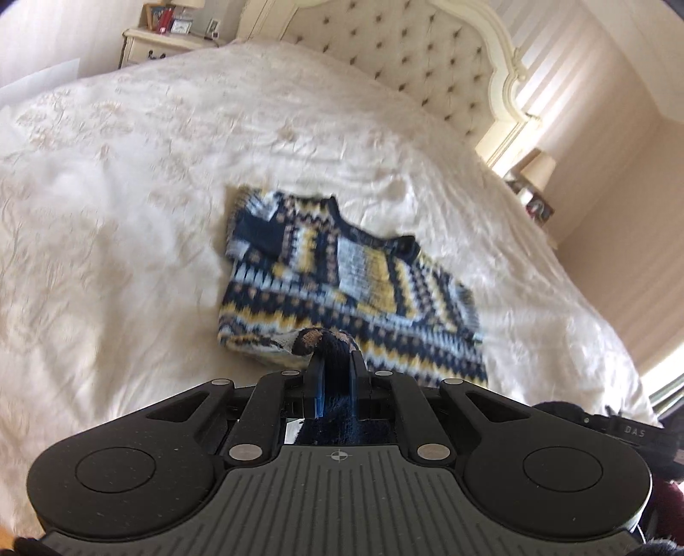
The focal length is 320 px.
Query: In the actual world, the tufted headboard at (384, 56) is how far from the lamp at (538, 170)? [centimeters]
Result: 119.6 cm
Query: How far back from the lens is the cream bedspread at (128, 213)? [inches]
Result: 12.3 in
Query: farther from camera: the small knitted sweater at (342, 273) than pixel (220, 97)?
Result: No
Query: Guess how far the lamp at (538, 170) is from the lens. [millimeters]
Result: 1677 mm
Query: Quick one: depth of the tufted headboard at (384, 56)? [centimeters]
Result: 138.5 cm
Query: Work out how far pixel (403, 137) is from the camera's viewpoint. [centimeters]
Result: 115.1 cm
